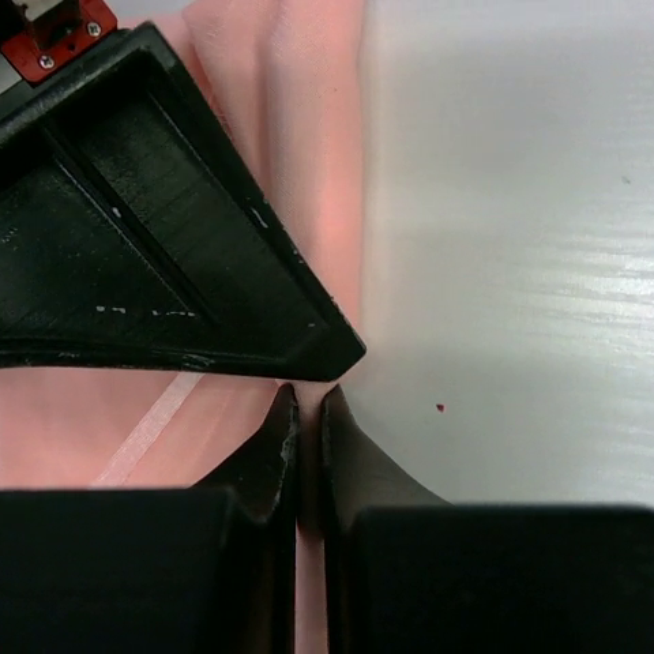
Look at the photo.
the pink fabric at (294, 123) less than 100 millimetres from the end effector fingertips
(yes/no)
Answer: yes
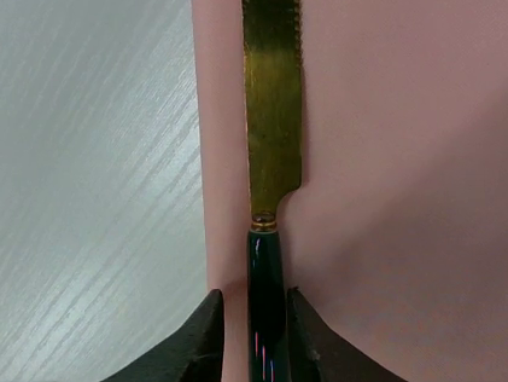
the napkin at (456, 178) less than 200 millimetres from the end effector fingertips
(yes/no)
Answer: yes
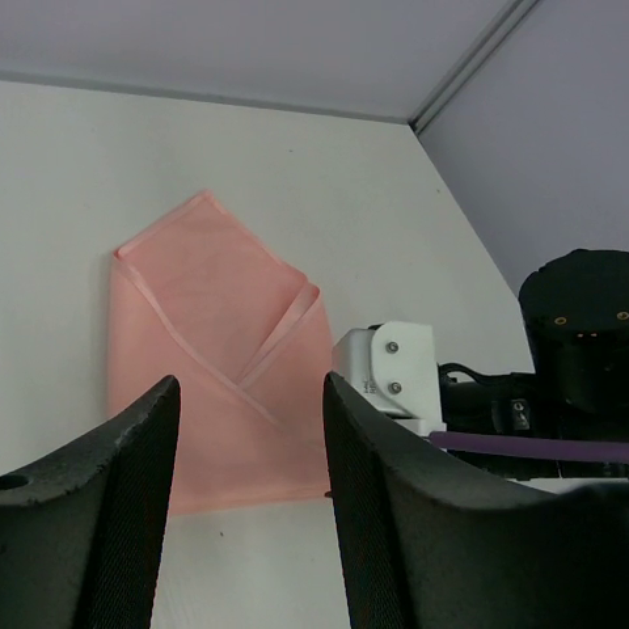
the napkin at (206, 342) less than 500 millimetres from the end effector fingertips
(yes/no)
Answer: yes
